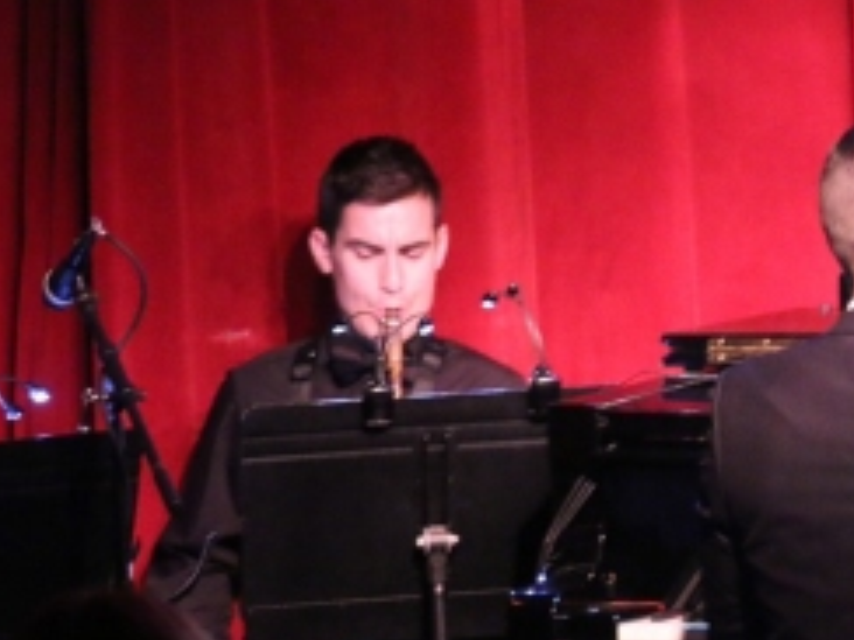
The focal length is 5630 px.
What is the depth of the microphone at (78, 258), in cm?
1043.0
